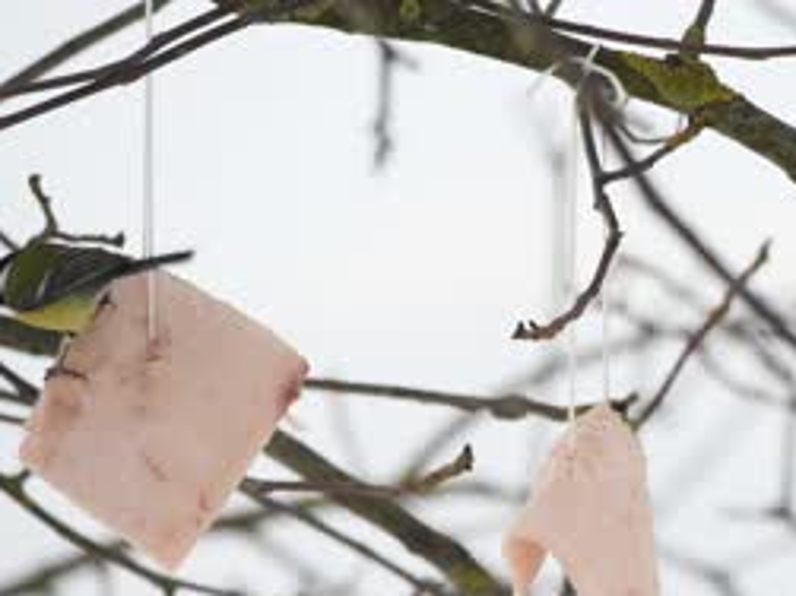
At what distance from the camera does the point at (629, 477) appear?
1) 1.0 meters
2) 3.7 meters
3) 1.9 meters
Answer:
3) 1.9 meters
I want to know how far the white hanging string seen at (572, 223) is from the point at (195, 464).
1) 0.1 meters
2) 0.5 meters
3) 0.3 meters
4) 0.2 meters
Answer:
3) 0.3 meters
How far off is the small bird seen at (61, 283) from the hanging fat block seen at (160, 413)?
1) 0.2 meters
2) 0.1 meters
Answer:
2) 0.1 meters
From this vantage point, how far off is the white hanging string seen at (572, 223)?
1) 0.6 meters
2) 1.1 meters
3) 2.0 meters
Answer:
3) 2.0 meters
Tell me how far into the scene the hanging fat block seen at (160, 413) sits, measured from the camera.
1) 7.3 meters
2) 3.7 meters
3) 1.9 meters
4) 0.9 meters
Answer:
3) 1.9 meters
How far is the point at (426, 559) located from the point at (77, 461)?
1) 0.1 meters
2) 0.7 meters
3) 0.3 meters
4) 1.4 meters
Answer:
2) 0.7 meters
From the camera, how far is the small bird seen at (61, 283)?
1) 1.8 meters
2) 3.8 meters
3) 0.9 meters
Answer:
1) 1.8 meters
